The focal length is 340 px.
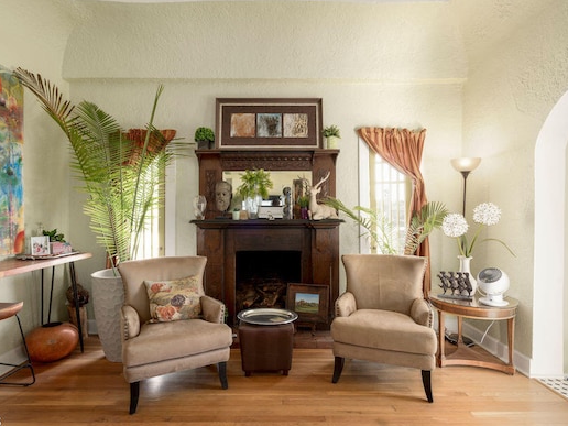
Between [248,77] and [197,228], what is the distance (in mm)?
1996

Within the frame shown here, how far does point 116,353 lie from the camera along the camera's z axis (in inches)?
128

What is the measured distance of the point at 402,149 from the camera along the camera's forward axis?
430cm

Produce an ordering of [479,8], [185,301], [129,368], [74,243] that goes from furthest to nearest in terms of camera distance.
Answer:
[74,243] → [479,8] → [185,301] → [129,368]

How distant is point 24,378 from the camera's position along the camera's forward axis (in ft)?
9.90

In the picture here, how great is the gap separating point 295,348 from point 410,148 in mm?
2793

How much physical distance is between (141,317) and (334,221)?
2.33m

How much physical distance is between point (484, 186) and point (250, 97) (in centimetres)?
302

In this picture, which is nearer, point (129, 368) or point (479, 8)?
point (129, 368)

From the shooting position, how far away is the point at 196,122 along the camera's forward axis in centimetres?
431

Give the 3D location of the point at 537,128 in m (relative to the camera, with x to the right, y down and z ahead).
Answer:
(2.36, -0.79, 3.21)

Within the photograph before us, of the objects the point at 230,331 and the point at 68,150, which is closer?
the point at 230,331

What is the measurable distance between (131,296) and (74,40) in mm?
3240

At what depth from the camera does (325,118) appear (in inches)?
173

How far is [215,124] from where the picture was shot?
4299 mm

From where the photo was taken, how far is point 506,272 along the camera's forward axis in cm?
361

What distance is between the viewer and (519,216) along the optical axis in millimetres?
3433

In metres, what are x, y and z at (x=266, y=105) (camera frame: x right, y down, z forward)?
(-0.22, -1.39, 4.30)

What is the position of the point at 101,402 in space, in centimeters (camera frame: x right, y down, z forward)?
(-146, 151, 266)

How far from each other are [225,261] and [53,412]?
7.05 ft

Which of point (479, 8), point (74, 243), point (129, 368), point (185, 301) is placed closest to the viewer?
point (129, 368)

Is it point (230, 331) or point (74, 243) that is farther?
point (74, 243)

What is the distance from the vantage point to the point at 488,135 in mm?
3930
